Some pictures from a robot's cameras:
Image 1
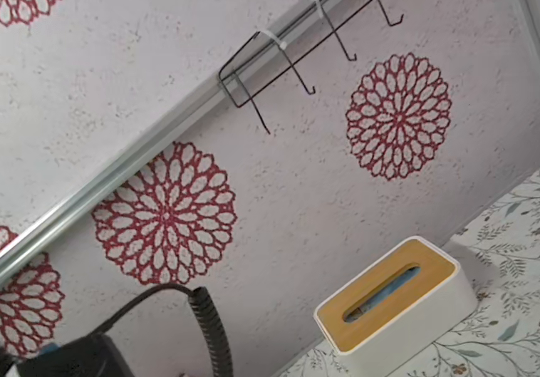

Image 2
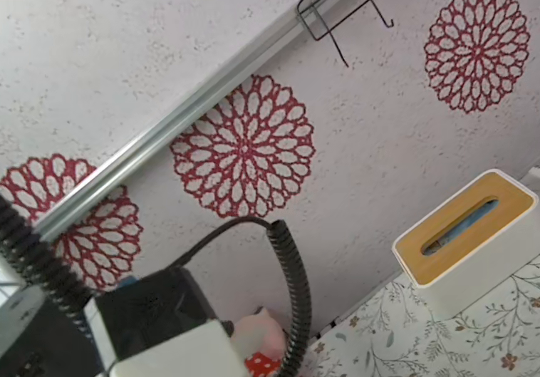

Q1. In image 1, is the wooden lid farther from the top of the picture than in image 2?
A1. Yes.

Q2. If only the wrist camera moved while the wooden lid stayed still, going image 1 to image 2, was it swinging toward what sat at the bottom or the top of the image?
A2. The bottom.

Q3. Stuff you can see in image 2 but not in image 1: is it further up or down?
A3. Down.

